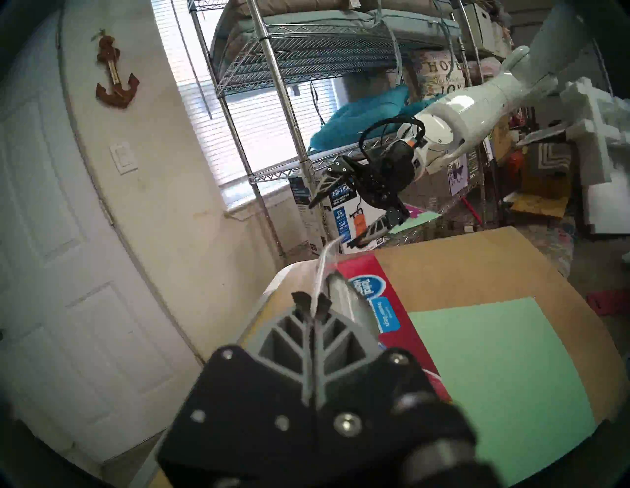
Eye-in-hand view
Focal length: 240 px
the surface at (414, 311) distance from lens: 31 cm
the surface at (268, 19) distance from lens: 57 cm
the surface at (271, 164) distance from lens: 118 cm
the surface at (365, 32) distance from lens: 70 cm
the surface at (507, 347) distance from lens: 21 cm
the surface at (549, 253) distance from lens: 118 cm
